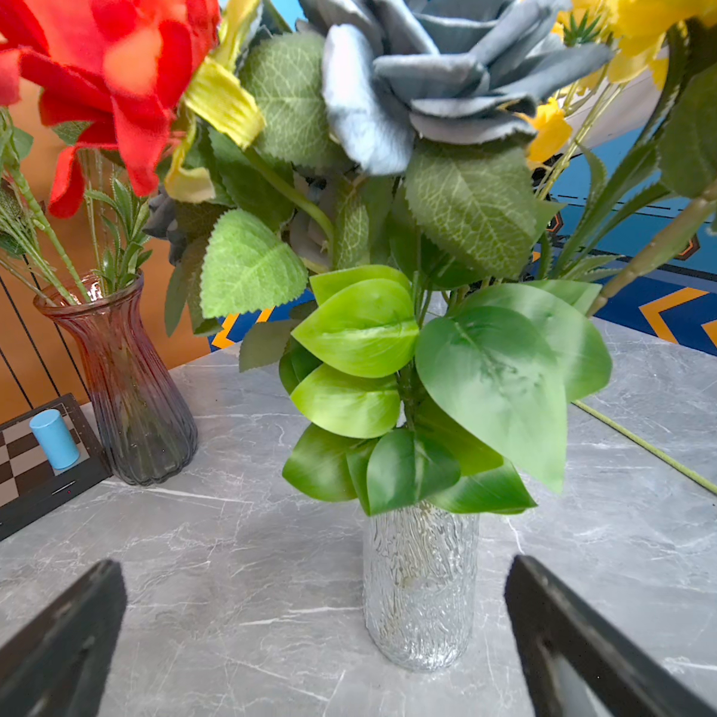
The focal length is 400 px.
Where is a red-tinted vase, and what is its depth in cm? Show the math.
Position in the image: (148, 431)
Edge pixels: (93, 301), (175, 473)
Apparent span = sqrt((175 - 93)**2 + (473 - 301)**2) = 191 px
True span ~ 20.5 cm
Distance = focal length * true span / apparent span = 400 * 20.5 / 191 = 42.9 cm
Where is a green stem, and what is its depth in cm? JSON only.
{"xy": [694, 476], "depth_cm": 38.7}
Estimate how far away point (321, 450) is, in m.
0.179
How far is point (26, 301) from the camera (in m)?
0.550
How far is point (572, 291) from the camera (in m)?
0.150
